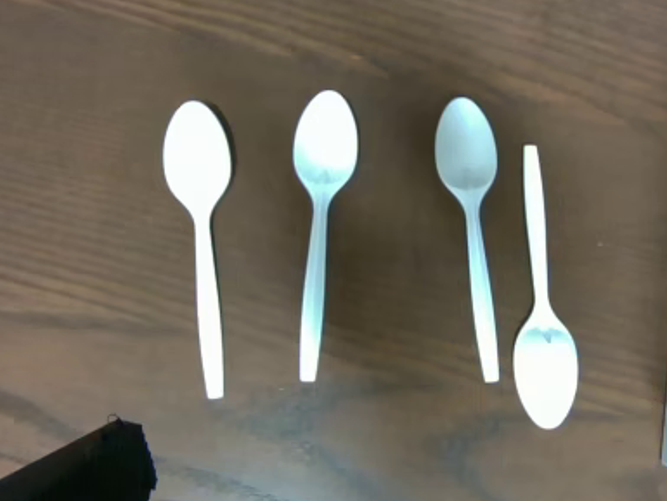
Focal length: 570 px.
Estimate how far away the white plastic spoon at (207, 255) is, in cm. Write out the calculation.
True size ≈ 17.1 cm
Endpoints: (190, 101), (223, 395)
Size in the image = √((223 - 190)² + (395 - 101)²) = 296 px
Depth = focal length × true size / size in the image = 570 × 17.1 / 296 = 32.9 cm
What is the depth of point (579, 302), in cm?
33.1
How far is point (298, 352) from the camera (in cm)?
31.0
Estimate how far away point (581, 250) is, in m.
0.339
